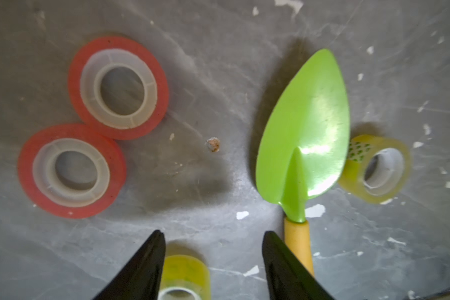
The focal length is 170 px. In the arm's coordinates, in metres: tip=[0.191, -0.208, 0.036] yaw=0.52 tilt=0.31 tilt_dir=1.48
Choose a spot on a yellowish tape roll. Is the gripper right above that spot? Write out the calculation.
Yellowish tape roll: at (379, 160)
Spot straight below the gripper: (203, 207)
Error right in the picture ≈ 0.149 m
Error up in the picture ≈ 0.027 m
Picture right, in the arm's axes = (cos(yaw), sin(yaw)) = (cos(0.52), sin(0.52)) = (0.868, 0.497)
Picture up, in the arm's axes = (-sin(yaw), cos(yaw)) = (-0.497, 0.868)
Move = error right · picture right + error up · picture up = 0.149 · (0.868, 0.497) + 0.027 · (-0.497, 0.868) = (0.116, 0.097) m
New position = tip + move = (0.191, -0.208) + (0.116, 0.097) = (0.307, -0.111) m
Length of the move = √(0.116² + 0.097²) = 0.151 m
Lined up (within 0.02 m)? 0.151 ≥ 0.02, so no
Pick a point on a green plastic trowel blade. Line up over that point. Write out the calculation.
Green plastic trowel blade: at (304, 144)
Spot straight below the gripper: (203, 207)
Error right in the picture ≈ 0.075 m
Error up in the picture ≈ 0.043 m
Picture right, in the arm's axes = (cos(yaw), sin(yaw)) = (cos(0.52), sin(0.52)) = (0.868, 0.497)
Picture up, in the arm's axes = (-sin(yaw), cos(yaw)) = (-0.497, 0.868)
Move = error right · picture right + error up · picture up = 0.075 · (0.868, 0.497) + 0.043 · (-0.497, 0.868) = (0.044, 0.075) m
New position = tip + move = (0.191, -0.208) + (0.044, 0.075) = (0.235, -0.133) m
Length of the move = √(0.044² + 0.075²) = 0.087 m
Lined up to begin with (within 0.02 m)? 0.087 ≥ 0.02, so no
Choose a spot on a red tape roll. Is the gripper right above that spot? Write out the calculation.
Red tape roll: at (72, 134)
Spot straight below the gripper: (203, 207)
Error right in the picture ≈ -0.075 m
Error up in the picture ≈ 0.056 m
Picture right, in the arm's axes = (cos(yaw), sin(yaw)) = (cos(0.52), sin(0.52)) = (0.868, 0.497)
Picture up, in the arm's axes = (-sin(yaw), cos(yaw)) = (-0.497, 0.868)
Move = error right · picture right + error up · picture up = -0.075 · (0.868, 0.497) + 0.056 · (-0.497, 0.868) = (-0.093, 0.011) m
New position = tip + move = (0.191, -0.208) + (-0.093, 0.011) = (0.098, -0.197) m
Length of the move = √((-0.093)² + 0.011²) = 0.094 m
Lined up (within 0.02 m)? 0.094 ≥ 0.02, so no
